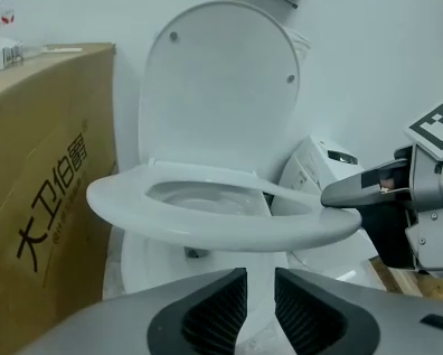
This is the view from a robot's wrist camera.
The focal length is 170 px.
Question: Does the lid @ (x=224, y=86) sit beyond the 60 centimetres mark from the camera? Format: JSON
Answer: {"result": false}

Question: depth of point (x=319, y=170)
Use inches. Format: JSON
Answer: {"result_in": 24.6}

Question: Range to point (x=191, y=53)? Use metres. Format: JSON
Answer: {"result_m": 0.304}

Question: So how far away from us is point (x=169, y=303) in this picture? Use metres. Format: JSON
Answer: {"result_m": 0.065}

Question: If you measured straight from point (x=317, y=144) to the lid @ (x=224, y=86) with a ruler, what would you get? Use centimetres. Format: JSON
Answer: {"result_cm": 54.4}

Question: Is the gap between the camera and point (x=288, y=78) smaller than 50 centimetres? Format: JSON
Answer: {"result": true}

